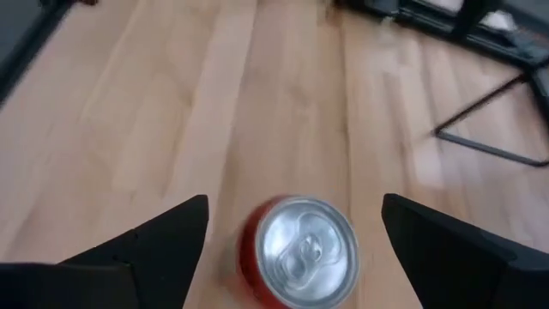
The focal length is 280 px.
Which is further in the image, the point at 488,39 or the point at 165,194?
the point at 488,39

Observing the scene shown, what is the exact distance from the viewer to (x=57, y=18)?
0.939 feet

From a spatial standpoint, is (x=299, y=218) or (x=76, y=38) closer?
(x=299, y=218)

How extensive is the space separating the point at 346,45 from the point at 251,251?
1.221ft

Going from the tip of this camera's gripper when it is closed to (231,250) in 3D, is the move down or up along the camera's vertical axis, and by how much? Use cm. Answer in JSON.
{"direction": "down", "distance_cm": 6.3}

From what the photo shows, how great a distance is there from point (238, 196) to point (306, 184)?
74mm

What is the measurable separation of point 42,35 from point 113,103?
0.101 m

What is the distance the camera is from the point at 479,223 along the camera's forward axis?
1.115 feet

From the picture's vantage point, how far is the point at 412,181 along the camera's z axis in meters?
0.337

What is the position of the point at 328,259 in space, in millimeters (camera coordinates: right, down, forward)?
(28, 51, 136)

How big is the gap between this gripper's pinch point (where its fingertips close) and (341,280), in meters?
0.053

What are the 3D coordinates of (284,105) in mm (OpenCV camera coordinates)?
(15, -60, 329)

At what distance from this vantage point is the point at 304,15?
0.414 meters

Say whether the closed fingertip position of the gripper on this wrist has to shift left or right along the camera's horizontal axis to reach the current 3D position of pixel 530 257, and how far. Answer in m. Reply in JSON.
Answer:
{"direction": "right", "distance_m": 0.045}

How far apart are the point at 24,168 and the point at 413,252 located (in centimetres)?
27.7

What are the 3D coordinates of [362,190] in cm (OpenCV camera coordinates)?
(10.1, 3.9, 30.9)

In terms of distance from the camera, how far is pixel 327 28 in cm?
41.8

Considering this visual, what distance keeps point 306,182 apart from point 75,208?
20.7cm

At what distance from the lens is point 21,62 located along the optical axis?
0.255 m

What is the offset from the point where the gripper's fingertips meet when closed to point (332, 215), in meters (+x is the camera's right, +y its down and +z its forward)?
(0.021, 0.013, 0.037)

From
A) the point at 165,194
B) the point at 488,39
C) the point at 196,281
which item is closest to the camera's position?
the point at 196,281

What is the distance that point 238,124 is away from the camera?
29.9 centimetres

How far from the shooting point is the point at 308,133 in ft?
1.055

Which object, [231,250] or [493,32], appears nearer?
[231,250]

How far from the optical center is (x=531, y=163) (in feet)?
1.381

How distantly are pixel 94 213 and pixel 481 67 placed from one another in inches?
25.01

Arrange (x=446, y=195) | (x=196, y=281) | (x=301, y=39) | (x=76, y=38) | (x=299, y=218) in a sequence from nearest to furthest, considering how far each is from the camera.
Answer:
1. (x=299, y=218)
2. (x=196, y=281)
3. (x=76, y=38)
4. (x=446, y=195)
5. (x=301, y=39)
